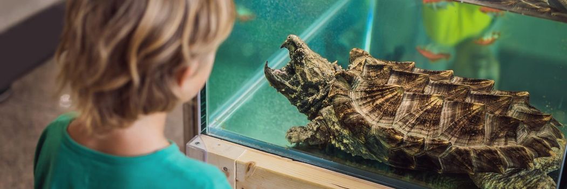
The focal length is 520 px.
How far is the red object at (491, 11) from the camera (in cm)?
107.3
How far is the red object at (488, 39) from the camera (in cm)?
111.6
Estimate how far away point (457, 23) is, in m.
1.139
